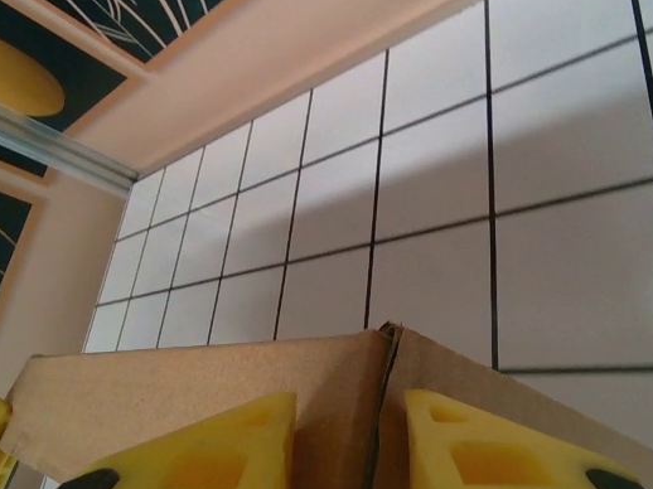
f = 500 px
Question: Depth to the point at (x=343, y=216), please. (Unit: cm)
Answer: 42.3 centimetres

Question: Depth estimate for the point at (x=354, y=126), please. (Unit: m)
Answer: 0.455 metres

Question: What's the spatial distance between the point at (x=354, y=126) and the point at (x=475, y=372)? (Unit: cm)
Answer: 36.6 centimetres

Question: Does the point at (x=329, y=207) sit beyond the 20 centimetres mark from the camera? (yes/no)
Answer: yes

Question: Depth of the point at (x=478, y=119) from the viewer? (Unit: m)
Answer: 0.359 metres

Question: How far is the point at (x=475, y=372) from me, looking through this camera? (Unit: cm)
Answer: 11.5 centimetres

